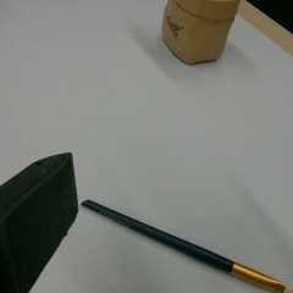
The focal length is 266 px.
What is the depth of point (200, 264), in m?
0.171
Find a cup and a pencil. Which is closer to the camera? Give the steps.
Cup: pixel (199, 27), depth ≈ 27.7 cm
Pencil: pixel (166, 238), depth ≈ 17.2 cm
Compare the depths: 17.2 < 27.7
Answer: pencil
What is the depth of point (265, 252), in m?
0.184
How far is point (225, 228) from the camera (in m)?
0.189
